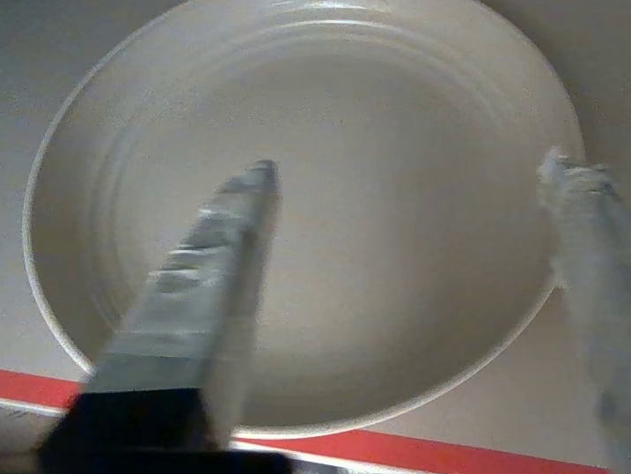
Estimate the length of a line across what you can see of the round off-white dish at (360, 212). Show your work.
Actual size ~ 19.3 cm
Edges: (45, 139), (548, 257)
Size in pixels = sqrt((548 - 45)**2 + (257 - 139)**2) = 517 px
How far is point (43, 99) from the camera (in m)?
0.271
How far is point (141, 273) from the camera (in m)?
0.212
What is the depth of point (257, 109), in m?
0.251
